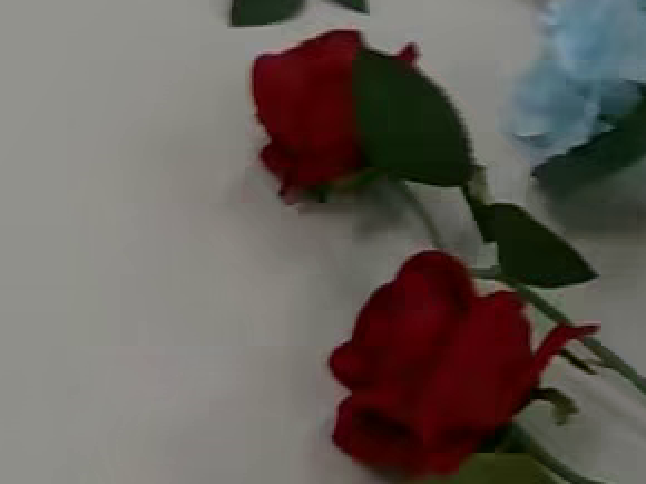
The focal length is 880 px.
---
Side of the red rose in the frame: right.
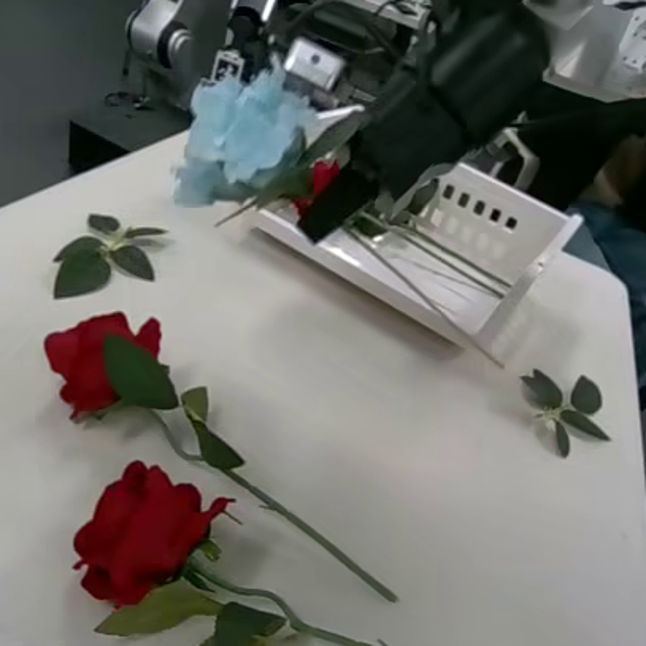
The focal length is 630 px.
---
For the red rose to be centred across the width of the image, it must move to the right.
